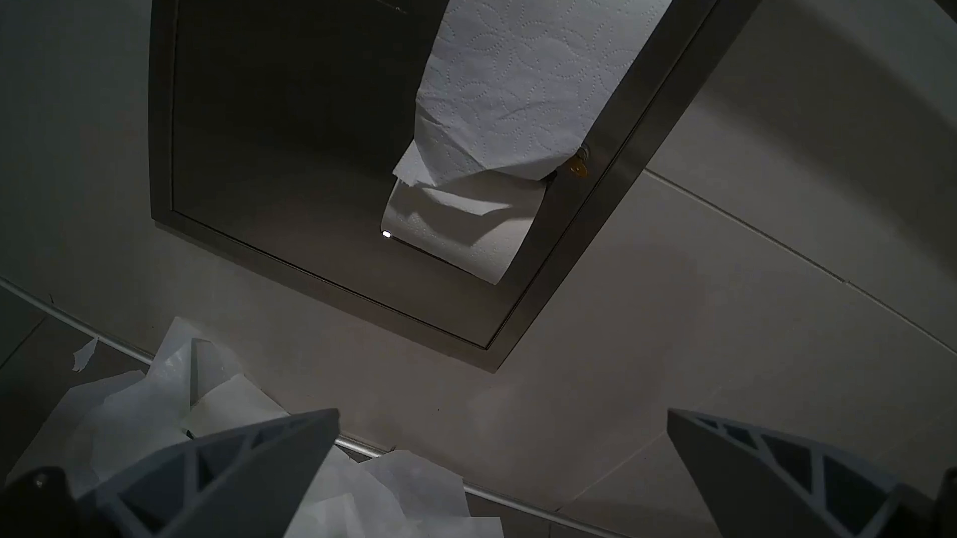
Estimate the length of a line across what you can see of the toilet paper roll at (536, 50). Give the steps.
Real size ≈ 11.7 cm
Edges: (448, 5), (613, 90)
Size in pixels = sqrt((613 - 448)^2 + (90 - 5)^2) = 186 px
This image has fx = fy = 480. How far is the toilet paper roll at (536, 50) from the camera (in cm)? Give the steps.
Depth = focal length * real size / size in pixels = 480 * 11.7 / 186 = 30.2 cm
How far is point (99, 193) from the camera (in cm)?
50.2
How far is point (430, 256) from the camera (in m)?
0.492
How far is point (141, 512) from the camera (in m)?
0.064
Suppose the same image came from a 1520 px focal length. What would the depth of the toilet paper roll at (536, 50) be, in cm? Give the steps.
Depth = focal length * real size / size in pixels = 1520 * 11.7 / 186 = 95.6 cm
